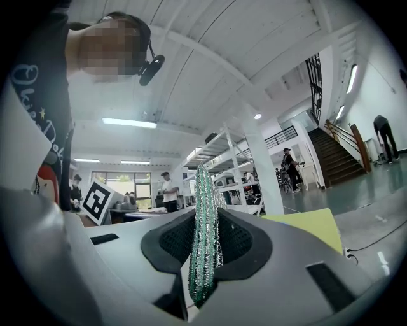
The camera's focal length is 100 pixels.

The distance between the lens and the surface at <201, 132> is 9.6 feet.
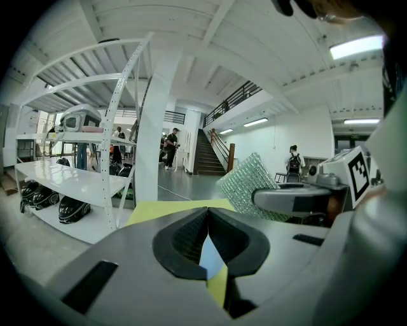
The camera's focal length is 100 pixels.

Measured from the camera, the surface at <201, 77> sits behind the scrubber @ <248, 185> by 14.9 feet.
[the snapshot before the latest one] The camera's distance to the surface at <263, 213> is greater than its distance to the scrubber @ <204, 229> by 4.3 feet.
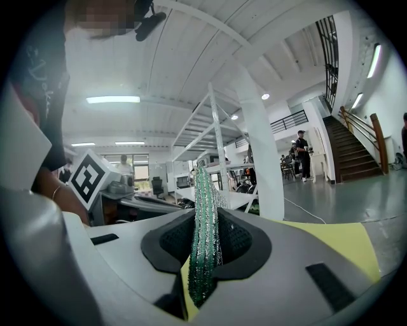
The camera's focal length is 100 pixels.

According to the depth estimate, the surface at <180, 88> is 5.9 feet from the camera.
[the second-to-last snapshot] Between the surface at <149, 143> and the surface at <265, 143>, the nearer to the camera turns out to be the surface at <149, 143>.
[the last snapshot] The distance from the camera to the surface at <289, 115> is 14.6 feet.
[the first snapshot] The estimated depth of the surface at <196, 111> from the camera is 7.2 feet.
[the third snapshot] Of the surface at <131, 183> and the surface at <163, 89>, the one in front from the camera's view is the surface at <131, 183>.
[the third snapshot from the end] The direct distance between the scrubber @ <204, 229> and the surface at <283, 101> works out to 25.8 feet.
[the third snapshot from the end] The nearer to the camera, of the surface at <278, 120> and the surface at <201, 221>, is the surface at <201, 221>.
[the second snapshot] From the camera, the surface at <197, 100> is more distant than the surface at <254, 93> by 9.3 feet.
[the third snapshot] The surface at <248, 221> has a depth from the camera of 0.2 feet.
